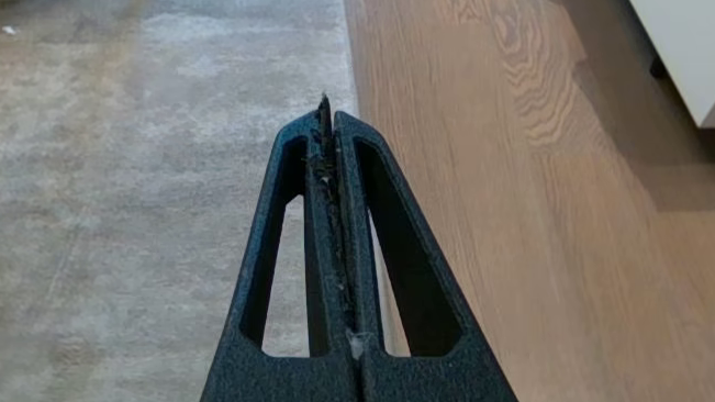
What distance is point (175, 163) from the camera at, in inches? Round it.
Looks like 44 inches.
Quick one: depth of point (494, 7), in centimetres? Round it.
141 centimetres or so.
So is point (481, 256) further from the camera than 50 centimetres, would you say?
Yes
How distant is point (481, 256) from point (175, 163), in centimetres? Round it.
I get 50 centimetres.
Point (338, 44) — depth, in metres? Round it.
Estimated at 1.32 metres.
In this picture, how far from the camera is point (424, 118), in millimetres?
Its depth is about 1225 millimetres.
